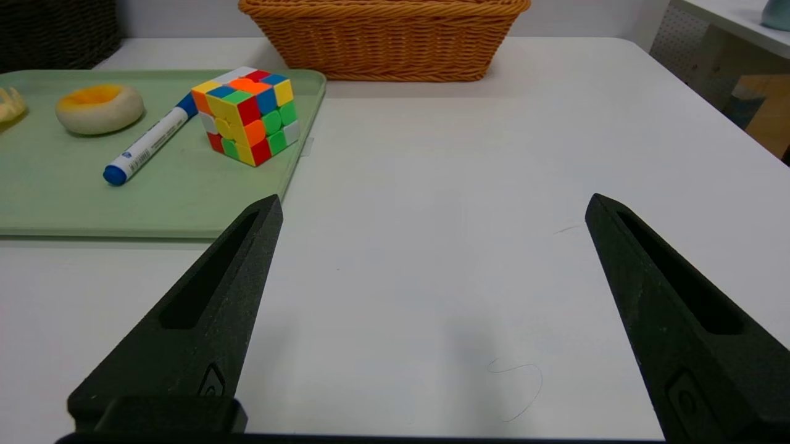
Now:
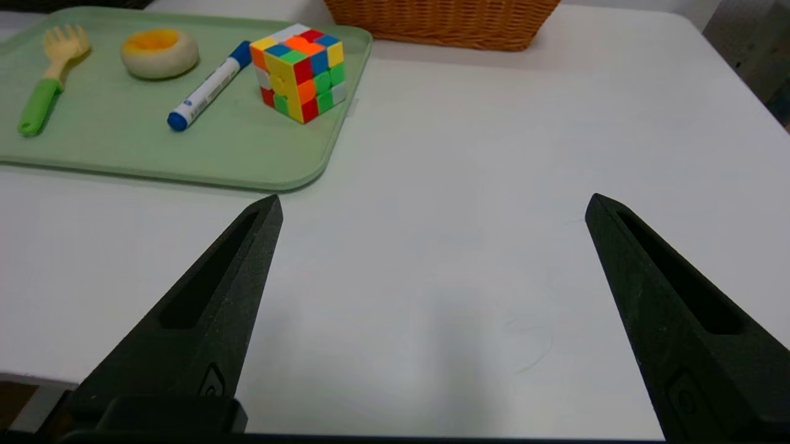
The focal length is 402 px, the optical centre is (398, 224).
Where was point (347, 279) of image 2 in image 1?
[304, 329]
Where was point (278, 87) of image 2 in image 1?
[225, 131]
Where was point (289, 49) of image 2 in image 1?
[233, 90]
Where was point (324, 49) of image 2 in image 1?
[271, 87]
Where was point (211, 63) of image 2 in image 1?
[156, 114]
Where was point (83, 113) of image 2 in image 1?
[9, 175]
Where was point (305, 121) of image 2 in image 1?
[256, 164]
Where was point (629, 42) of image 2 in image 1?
[581, 65]
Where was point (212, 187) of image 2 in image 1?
[151, 241]
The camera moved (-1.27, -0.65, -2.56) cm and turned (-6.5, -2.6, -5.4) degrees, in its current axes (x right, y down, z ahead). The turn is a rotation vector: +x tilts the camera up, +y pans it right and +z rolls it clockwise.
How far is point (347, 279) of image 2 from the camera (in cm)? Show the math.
In image 1: (304, 329)
Lens distortion: small
With the camera's turn undone = (304, 329) rotated by (6.5, 2.6, 5.4) degrees = (318, 273)
Parallax in x = 318 - 347 = -29 px
Pixels from centre = 318 - 398 = -80 px
Depth = (focal length * move right - pixels from centre * move ahead) / parallax = (402 * (-1.27) - (-80) * (-2.56)) / (-29) = (-510.54 - 204.8) / (-29) = -715.34 / (-29) = 24.7 cm
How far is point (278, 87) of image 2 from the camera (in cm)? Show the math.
In image 1: (225, 131)
Lens distortion: small
With the camera's turn undone = (225, 131) rotated by (6.5, 2.6, 5.4) degrees = (252, 68)
Parallax in x = 252 - 278 = -26 px
Pixels from centre = 252 - 398 = -146 px
Depth = (focal length * move right - pixels from centre * move ahead) / parallax = (402 * (-1.27) - (-146) * (-2.56)) / (-26) = (-510.54 - 373.76) / (-26) = -884.3 / (-26) = 34.0 cm
